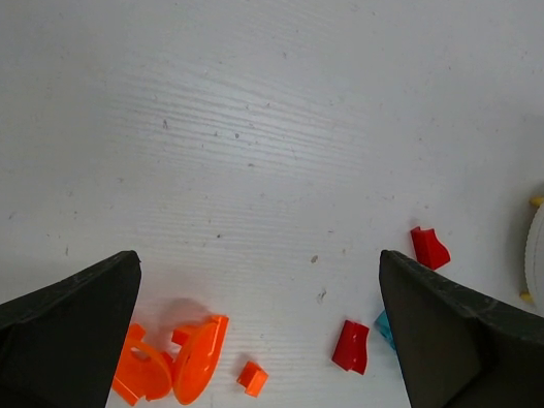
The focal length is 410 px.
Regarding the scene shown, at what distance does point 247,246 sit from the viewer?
25.7 centimetres

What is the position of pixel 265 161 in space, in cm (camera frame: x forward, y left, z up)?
(26.0, 0.4, 2.7)

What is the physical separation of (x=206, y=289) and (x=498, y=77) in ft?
0.975

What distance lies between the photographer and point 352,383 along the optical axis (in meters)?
0.298

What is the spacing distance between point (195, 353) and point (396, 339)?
132mm

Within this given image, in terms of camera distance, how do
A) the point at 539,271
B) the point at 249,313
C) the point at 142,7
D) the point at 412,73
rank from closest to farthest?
the point at 142,7
the point at 249,313
the point at 412,73
the point at 539,271

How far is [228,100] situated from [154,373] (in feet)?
0.537

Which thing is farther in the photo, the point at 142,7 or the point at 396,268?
the point at 142,7

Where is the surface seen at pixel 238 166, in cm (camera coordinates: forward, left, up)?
(25.2, 2.1, 2.3)

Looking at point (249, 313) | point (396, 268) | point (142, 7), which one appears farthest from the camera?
point (249, 313)

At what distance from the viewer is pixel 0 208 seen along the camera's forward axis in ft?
0.662

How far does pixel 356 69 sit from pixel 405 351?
0.215m

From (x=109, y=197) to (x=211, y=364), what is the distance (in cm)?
11.4

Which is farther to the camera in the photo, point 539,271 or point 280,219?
point 539,271

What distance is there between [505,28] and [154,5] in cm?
29.1

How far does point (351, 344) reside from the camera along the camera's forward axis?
28.4 centimetres

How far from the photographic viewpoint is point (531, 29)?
1.170 feet

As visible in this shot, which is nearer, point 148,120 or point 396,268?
point 396,268

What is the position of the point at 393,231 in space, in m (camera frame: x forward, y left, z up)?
(0.306, -0.092, -0.021)

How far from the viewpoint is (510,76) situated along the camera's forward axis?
349 mm

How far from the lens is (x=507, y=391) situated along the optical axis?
0.069m

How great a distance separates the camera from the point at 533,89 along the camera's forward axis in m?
0.362

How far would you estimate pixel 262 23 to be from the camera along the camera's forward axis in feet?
0.833
